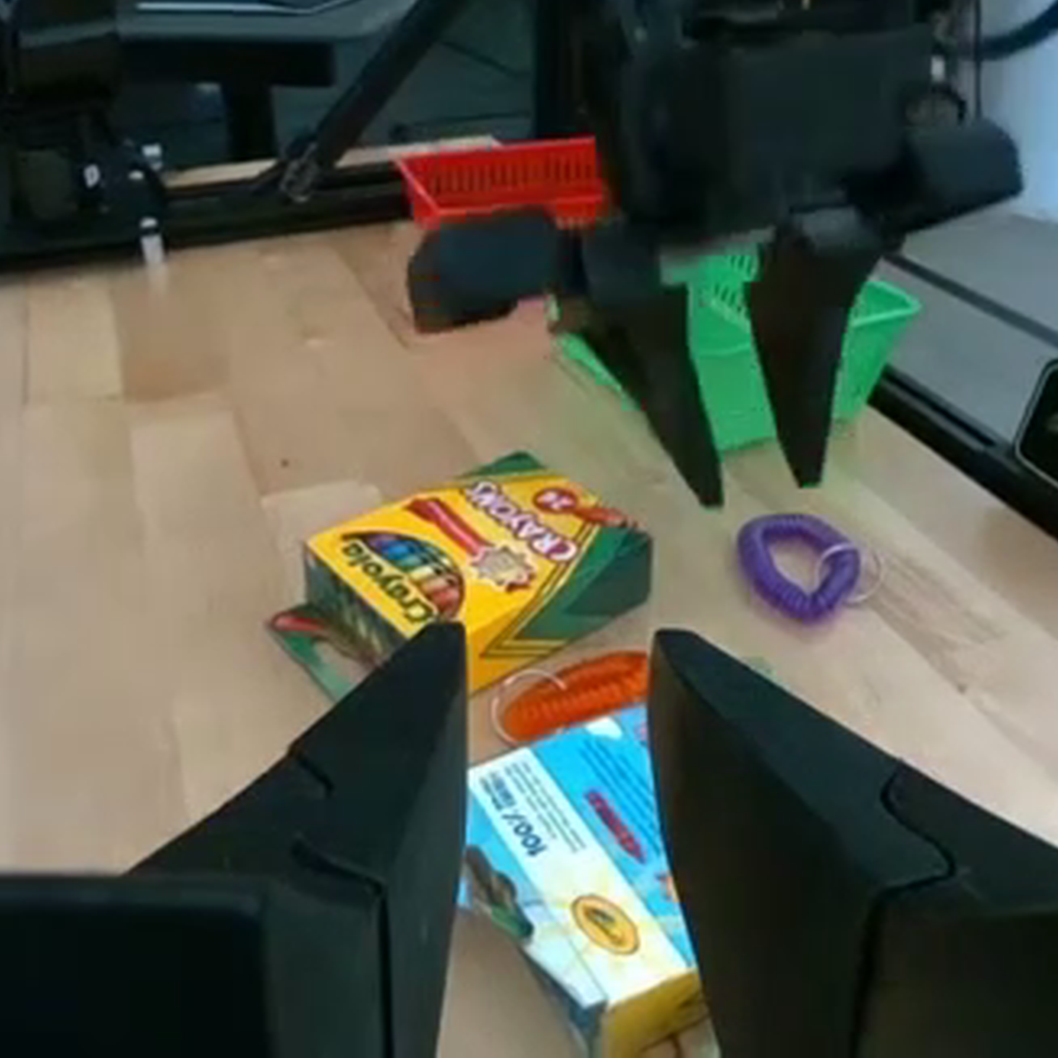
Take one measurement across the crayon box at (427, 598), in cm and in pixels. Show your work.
True span ≈ 12.4 cm
Edges: (293, 655), (624, 516)
Span in pixels = √((624 − 293)² + (655 − 516)²) = 359 px
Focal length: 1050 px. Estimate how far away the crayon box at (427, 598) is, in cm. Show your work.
Distance = focal length × true span ÷ span in pixels = 1050 × 12.4 ÷ 359 = 36.3 cm
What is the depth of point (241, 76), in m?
1.027
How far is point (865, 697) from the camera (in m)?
0.331
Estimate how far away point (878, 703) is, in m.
0.328
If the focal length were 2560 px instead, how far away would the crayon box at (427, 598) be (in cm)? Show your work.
Distance = focal length × true span ÷ span in pixels = 2560 × 12.4 ÷ 359 = 88.4 cm
